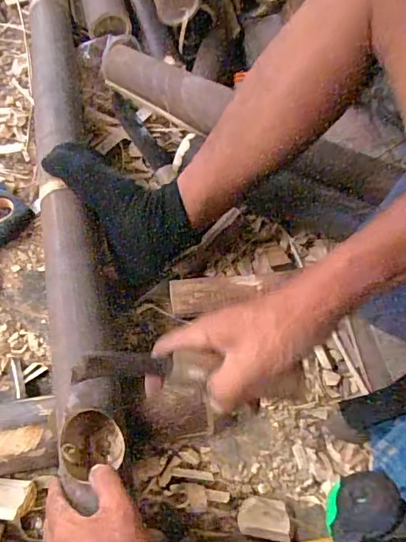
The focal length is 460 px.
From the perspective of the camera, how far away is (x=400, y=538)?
47.8cm

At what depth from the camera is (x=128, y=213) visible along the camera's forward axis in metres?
0.630

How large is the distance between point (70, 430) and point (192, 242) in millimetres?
304

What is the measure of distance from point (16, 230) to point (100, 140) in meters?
0.193

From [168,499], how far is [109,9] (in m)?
0.785

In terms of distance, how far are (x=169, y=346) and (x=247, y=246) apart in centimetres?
33.2

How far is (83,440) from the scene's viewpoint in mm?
474

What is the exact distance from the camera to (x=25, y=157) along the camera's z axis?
2.314 ft

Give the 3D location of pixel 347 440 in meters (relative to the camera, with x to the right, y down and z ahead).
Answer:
(0.159, 0.200, 0.587)

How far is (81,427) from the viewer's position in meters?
0.471

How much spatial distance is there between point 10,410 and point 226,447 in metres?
0.261

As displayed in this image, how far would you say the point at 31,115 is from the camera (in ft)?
2.461

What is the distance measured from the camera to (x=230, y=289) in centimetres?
60.0

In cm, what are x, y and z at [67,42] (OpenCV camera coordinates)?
(-23.9, -39.2, 77.1)

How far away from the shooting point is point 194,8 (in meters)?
0.797

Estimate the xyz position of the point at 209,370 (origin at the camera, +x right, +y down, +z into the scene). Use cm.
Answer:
(0.0, 7.9, 37.7)

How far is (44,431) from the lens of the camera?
49.1 centimetres

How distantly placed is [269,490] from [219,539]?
8.1 cm

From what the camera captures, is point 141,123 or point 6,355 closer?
point 6,355
